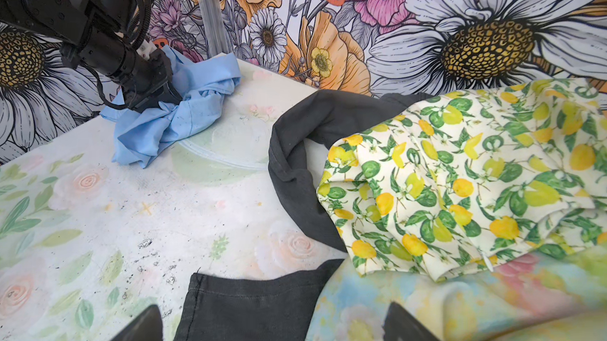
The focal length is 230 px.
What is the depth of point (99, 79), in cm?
55.1
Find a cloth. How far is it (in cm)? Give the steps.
Pixel: (147, 131)
Endpoints: (113, 161), (216, 57)
Span in the image = sqrt((216 - 113)**2 + (161 - 57)**2) = 146 px
Real span ~ 29.0 cm
Distance = focal length * real span / span in the image = 230 * 29.0 / 146 = 45.7 cm
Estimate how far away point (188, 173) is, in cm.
40.7
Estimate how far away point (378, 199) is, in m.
0.251
